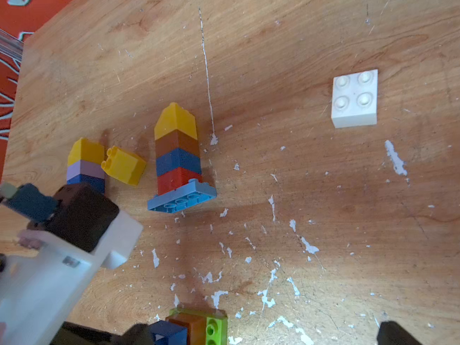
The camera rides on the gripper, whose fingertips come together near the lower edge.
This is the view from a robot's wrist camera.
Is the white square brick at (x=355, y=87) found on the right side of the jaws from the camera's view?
yes
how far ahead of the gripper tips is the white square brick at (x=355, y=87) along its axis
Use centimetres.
13.4 cm
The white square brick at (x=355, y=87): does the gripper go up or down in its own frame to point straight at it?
up
